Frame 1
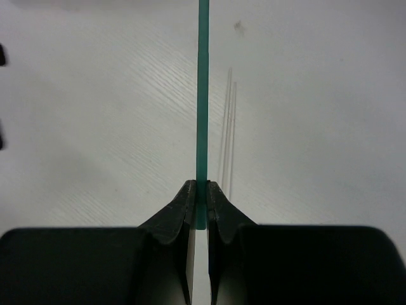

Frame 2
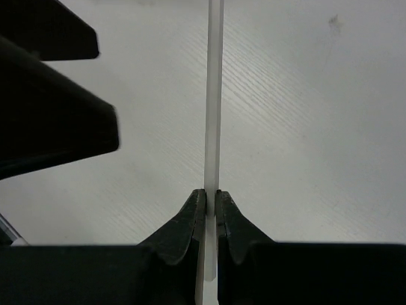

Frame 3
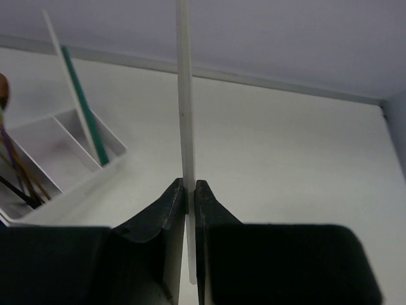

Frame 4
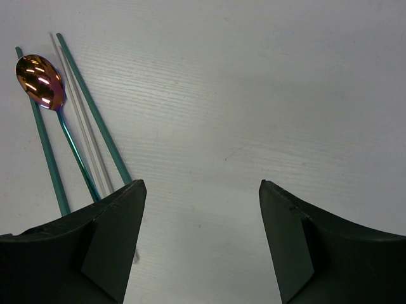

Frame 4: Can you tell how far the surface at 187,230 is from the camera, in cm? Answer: The surface at 187,230 sits about 24.1 cm away.
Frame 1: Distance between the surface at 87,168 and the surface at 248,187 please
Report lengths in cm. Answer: Somewhere around 20.2 cm.
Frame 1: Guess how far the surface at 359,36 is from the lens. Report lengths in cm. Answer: Somewhere near 32.6 cm.
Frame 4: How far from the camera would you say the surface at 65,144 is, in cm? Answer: The depth is 25.1 cm.
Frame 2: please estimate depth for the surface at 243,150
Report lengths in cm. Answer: Around 33.2 cm.
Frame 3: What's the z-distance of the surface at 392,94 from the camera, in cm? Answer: Depth: 69.5 cm.
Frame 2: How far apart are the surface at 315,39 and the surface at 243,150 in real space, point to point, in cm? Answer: Close to 15.1 cm.
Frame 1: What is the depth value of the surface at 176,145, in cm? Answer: It's about 31.4 cm away.
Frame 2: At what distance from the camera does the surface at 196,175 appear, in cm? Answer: It's roughly 33.9 cm from the lens.
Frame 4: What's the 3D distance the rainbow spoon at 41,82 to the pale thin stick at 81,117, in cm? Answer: Somewhere around 4.7 cm.
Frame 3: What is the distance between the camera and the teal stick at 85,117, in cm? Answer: Looks like 33.9 cm.
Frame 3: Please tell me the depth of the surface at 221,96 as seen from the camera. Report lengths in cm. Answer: The surface at 221,96 sits about 52.0 cm away.
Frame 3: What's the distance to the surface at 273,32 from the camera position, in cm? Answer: Roughly 45.6 cm from the viewpoint.
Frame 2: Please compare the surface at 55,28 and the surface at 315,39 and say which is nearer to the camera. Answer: The surface at 55,28 is closer.
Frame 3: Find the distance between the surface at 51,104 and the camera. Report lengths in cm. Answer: Maybe 40.1 cm.
